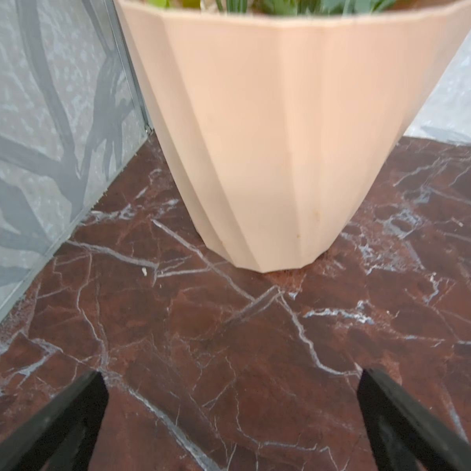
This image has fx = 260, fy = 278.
Prompt: The flower pot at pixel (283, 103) is the target. How far do I shift sideways and vertically to align? Roughly is fine. Reply in plain English.
Response: The gripper is lined up with the flower pot once it moves 1 inch to the right and 3 inches up.

Prompt: Find the depth of the flower pot. Roughly is fine. Reply in plain English.
Response: The camera is separated from the flower pot by 4 inches.

